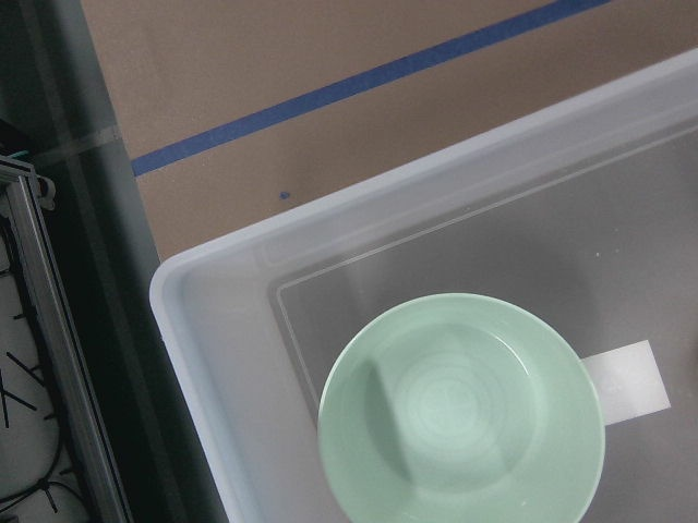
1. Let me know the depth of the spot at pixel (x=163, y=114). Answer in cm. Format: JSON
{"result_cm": 28.7}
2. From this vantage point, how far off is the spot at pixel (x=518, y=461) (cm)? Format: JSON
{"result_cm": 24.8}
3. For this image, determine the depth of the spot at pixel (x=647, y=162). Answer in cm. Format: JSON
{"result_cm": 25.4}
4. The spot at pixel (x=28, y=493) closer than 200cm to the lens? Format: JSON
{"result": true}
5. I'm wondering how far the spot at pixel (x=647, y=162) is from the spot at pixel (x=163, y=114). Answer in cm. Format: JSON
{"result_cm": 25.9}
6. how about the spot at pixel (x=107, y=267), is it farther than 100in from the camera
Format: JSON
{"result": false}
